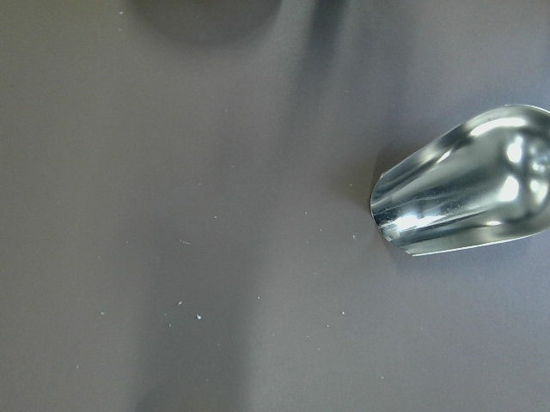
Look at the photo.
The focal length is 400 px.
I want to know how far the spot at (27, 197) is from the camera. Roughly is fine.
0.33 metres

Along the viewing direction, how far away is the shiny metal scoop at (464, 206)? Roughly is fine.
0.31 metres

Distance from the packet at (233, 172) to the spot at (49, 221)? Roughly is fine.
no packet visible

